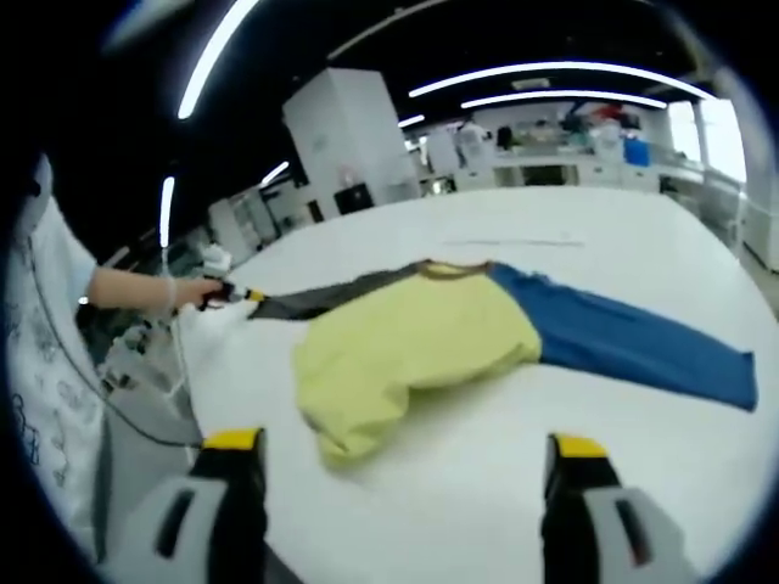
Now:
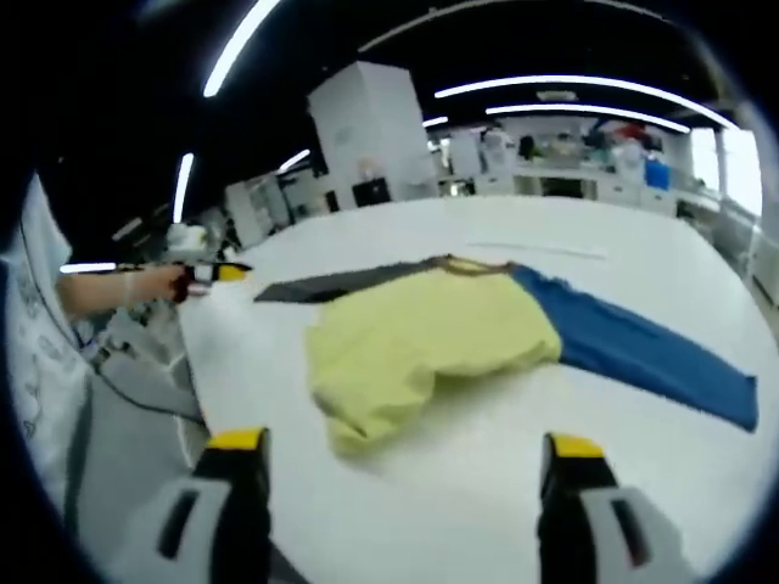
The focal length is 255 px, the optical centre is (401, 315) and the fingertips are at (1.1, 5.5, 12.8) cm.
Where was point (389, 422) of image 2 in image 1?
[369, 437]
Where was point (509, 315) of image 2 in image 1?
[487, 318]
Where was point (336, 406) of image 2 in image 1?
[322, 423]
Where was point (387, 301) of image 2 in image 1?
[369, 312]
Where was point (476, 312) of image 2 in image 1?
[455, 317]
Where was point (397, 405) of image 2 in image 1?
[376, 420]
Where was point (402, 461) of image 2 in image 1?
[389, 471]
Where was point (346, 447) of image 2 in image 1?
[333, 461]
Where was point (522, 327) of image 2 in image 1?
[501, 329]
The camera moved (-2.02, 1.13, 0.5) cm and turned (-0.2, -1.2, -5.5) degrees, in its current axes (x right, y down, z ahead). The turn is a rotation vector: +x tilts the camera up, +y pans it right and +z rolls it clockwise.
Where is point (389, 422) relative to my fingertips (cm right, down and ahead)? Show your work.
Match in image 1: (369, 437)
Lens distortion: too large to triangulate
Depth by eye ≈ 17.9 cm
Right of the camera ≈ -0.9 cm
Down from the camera ≈ 8.0 cm
Offset = (right, down, depth) - fingertips = (-0.9, 8.0, 17.9) - (1.1, 5.5, 12.8) = (-2.0, 2.5, 5.1) cm
Between the fingers? no
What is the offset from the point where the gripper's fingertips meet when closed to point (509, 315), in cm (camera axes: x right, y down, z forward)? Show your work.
Match in image 1: (487, 318)
Lens distortion: too large to triangulate
Depth by eye ≈ 28.4 cm
Right of the camera ≈ 12.8 cm
Down from the camera ≈ 0.0 cm
Offset = (right, down, depth) - fingertips = (12.8, 0.0, 28.4) - (1.1, 5.5, 12.8) = (11.7, -5.5, 15.6) cm
Between the fingers? no
